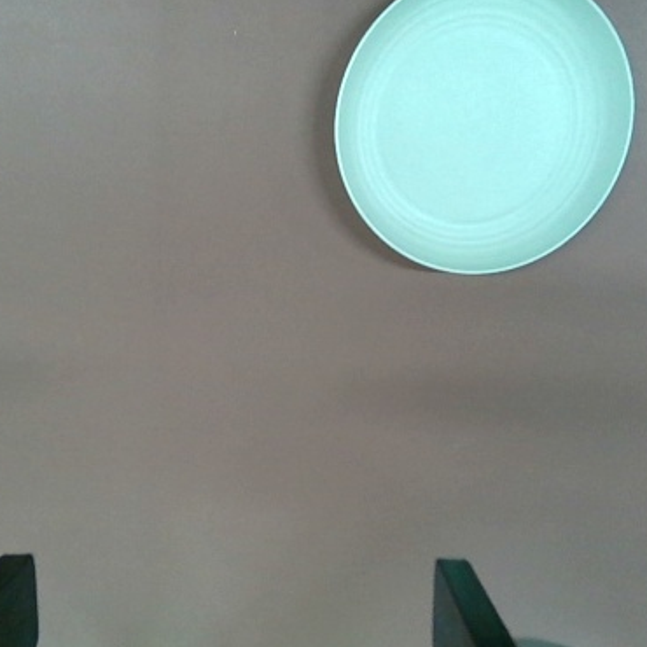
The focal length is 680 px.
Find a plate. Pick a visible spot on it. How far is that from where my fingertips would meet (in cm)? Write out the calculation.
Where the fingertips would meet: pixel (241, 574), depth ≈ 16.4 cm
Plate: pixel (485, 107), depth ≈ 52.2 cm
Forward = object depth − fingertip depth = 52.2 − 16.4 = 35.8 cm
Right of the fingertips ≈ 16.5 cm
Down from the fingertips ≈ -23.0 cm
Straight-line distance = √(forward² + right² + down²) = √(35.8² + 16.5² + (-23.0)²) = 45.6 cm
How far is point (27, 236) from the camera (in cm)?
55.2
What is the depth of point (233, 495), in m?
0.622
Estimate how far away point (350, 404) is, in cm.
59.6
